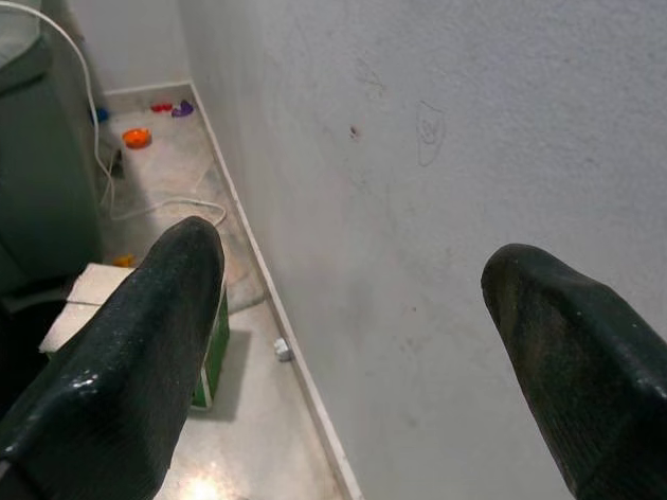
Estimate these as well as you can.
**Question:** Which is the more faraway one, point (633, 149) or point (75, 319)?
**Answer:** point (75, 319)

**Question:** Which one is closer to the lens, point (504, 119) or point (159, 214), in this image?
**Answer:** point (504, 119)

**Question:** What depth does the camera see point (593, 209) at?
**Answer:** 0.166m

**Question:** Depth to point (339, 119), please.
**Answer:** 0.374m

